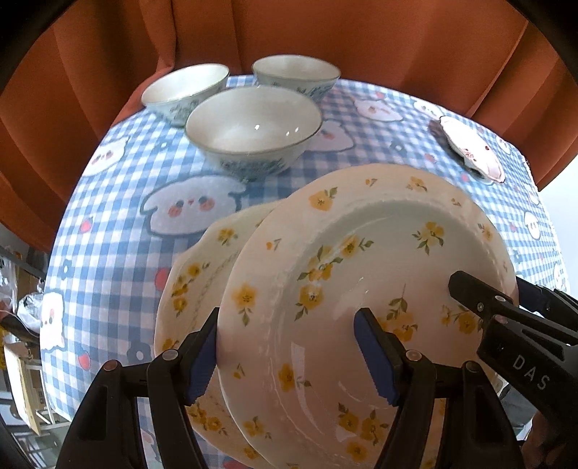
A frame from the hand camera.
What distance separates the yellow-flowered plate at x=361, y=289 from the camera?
124mm

